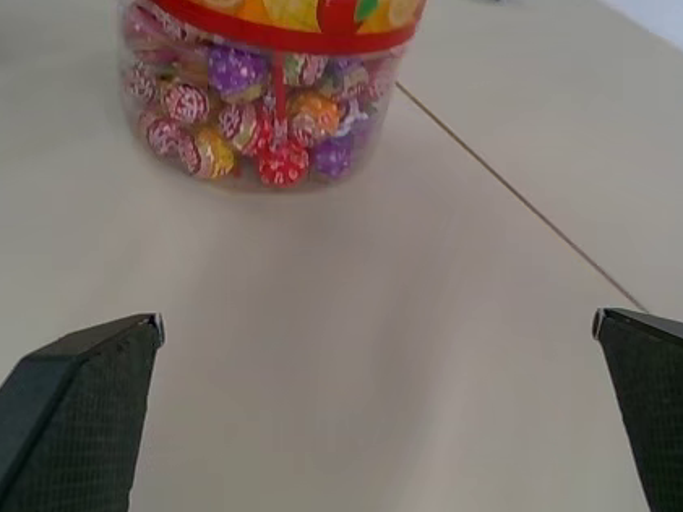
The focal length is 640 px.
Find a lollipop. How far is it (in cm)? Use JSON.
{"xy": [239, 73], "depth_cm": 24.6}
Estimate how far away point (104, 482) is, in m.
0.08
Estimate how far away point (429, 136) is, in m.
0.36
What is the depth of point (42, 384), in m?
0.07
